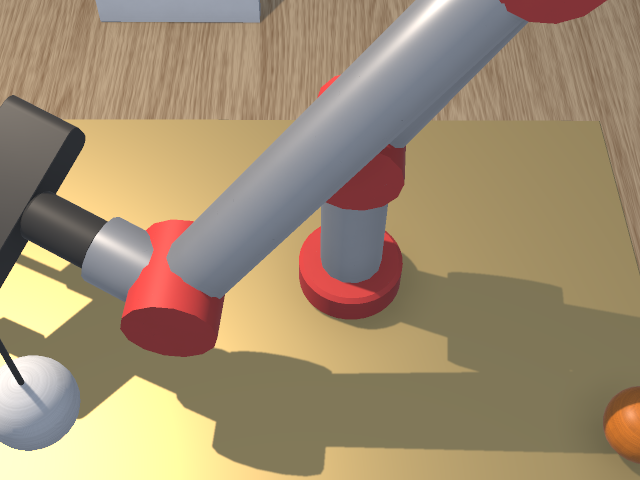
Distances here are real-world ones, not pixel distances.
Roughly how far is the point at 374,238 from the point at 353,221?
3.8 centimetres

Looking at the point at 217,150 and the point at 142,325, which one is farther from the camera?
the point at 217,150

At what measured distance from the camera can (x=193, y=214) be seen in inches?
35.36

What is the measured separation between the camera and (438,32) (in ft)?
1.781

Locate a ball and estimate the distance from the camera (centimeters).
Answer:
(37, 403), 50.7 centimeters

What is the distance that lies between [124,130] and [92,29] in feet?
3.827

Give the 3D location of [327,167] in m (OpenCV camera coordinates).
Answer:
(0.005, -0.049, 0.595)

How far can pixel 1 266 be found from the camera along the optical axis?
699 mm

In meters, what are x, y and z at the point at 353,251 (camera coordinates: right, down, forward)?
(0.029, 0.010, 0.769)

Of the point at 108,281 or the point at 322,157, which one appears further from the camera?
the point at 108,281

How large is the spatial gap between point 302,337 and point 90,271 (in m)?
0.221

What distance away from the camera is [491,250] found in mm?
875

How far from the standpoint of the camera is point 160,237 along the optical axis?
26.81 inches

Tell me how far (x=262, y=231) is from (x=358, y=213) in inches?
4.87

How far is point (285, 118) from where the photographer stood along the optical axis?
1.869 meters

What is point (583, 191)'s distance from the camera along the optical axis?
0.921m

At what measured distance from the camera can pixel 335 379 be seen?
789mm

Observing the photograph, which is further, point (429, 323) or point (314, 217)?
point (314, 217)
